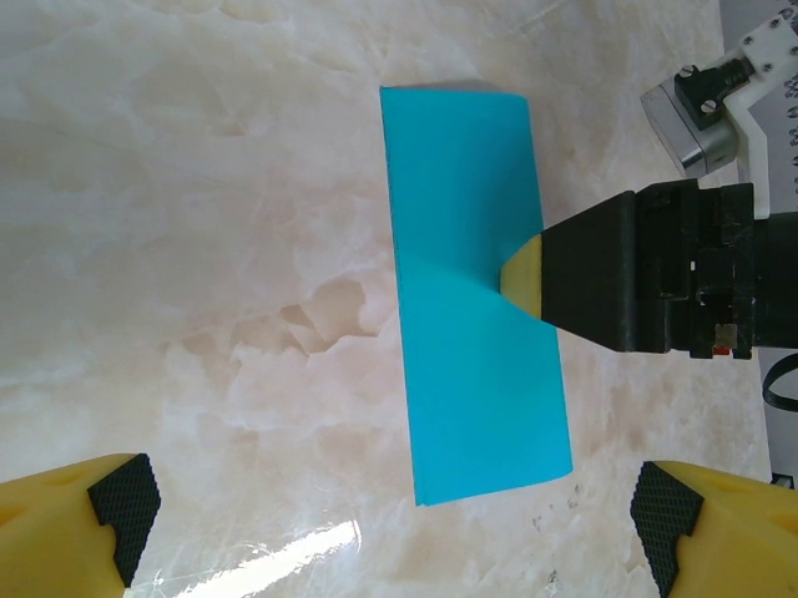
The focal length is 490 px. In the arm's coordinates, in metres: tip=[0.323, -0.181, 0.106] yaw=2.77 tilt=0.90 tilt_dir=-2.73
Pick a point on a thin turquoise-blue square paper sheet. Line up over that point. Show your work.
Thin turquoise-blue square paper sheet: pixel (483, 376)
Going straight down, the gripper lands at: (209, 432)
Gap right in the picture ≈ 0.139 m
Gap up in the picture ≈ 0.018 m
Picture right, in the arm's axes = (cos(yaw), sin(yaw)) = (cos(2.77), sin(2.77)) = (-0.932, 0.363)
Picture up, in the arm's axes = (-sin(yaw), cos(yaw)) = (-0.363, -0.932)
Move = gap right × picture right + gap up × picture up = 0.139 × (-0.932, 0.363) + 0.018 × (-0.363, -0.932) = (-0.136, 0.034) m
New position = tip + move = (0.323, -0.181) + (-0.136, 0.034) = (0.187, -0.147) m
Length of the move = √((-0.136)² + 0.034²) = 0.140 m
Lined up before moving (within 0.02 m)? 0.140 ≥ 0.02, so no
